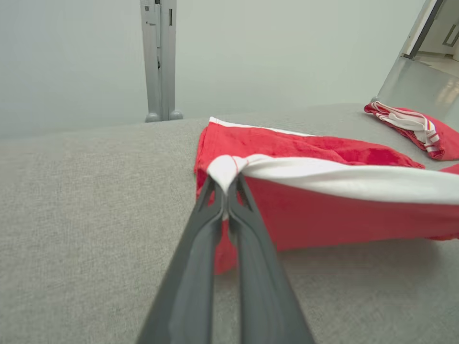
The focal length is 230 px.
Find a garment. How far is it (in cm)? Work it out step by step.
Location: (446, 145)
Edge pixels: (418, 147), (434, 118)
Span in the image = sqrt((434 - 418)^2 + (147 - 118)^2) = 33 px
True span ≈ 5.5 cm
Depth = focal length * true span / span in the image = 230 * 5.5 / 33 = 38.3 cm
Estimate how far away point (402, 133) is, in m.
0.446
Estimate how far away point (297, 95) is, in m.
0.864
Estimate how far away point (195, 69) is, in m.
0.651
